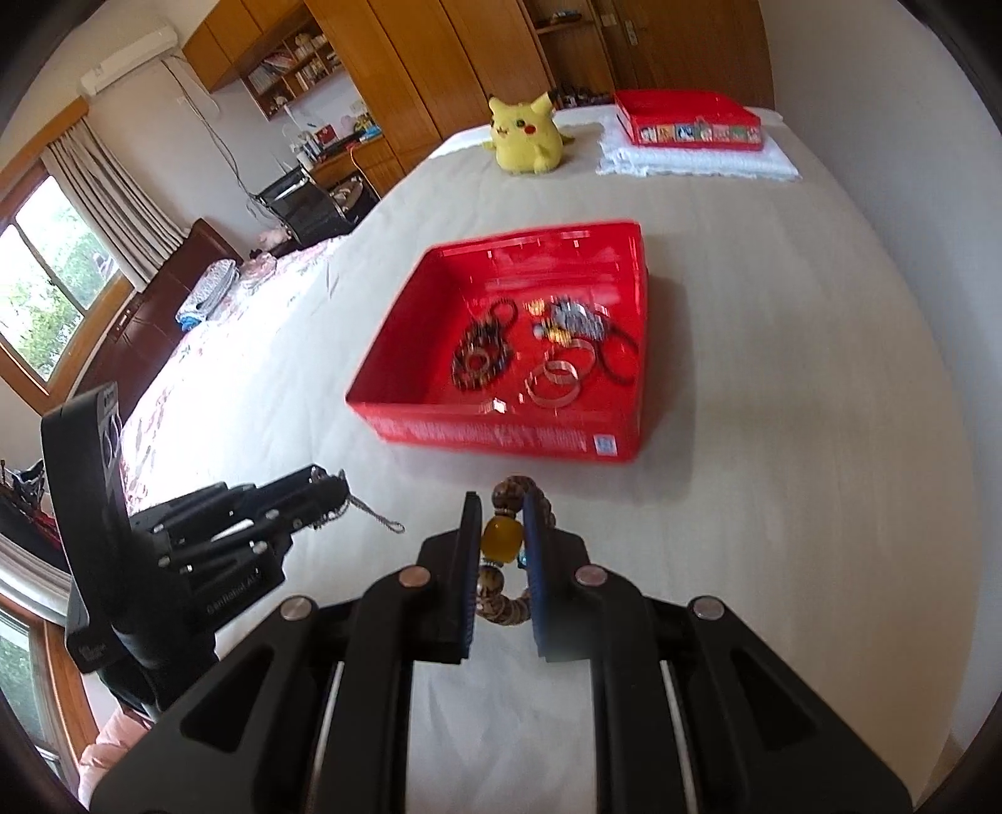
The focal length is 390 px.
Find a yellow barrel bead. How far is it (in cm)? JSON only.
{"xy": [502, 535], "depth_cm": 11.5}
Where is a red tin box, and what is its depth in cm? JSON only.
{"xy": [401, 391], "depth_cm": 39.5}
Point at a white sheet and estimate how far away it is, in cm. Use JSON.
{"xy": [801, 484], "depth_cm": 21.7}
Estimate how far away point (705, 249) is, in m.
0.370
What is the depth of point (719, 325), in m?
0.313
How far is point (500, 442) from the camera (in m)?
0.300
